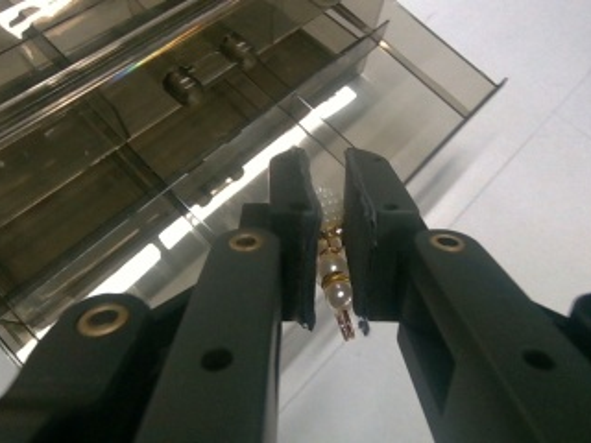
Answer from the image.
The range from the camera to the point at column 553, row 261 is 0.218 meters.
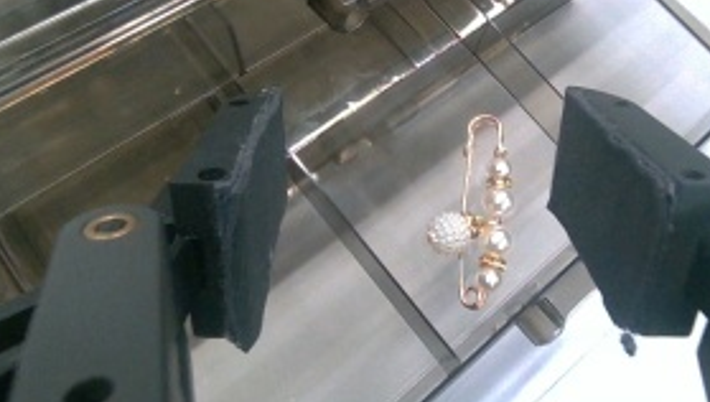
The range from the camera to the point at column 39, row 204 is 0.188 meters.
